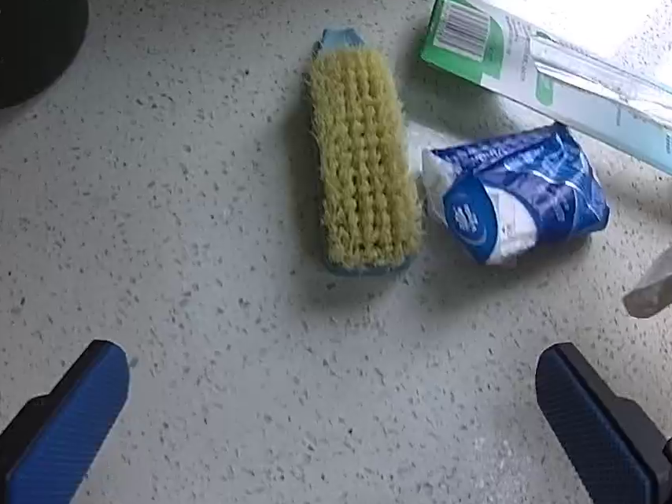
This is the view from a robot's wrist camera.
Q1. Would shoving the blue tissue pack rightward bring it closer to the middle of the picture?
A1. No

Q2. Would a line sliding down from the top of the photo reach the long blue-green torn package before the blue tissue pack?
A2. Yes

